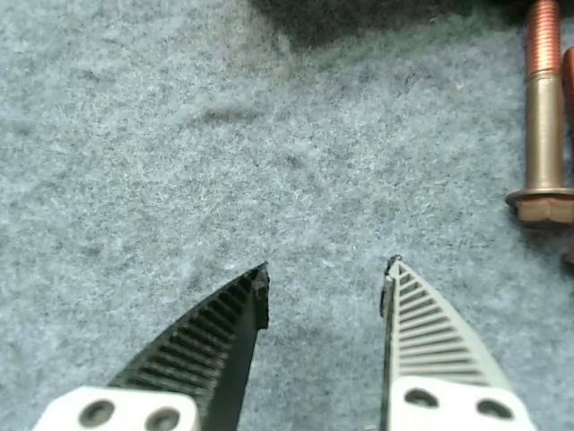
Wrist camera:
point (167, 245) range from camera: 14.8 cm
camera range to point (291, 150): 14.4 cm
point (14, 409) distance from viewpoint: 15.1 cm
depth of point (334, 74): 14.5 cm
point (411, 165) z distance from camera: 13.8 cm
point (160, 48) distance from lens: 15.6 cm
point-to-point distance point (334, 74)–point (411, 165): 4.3 cm
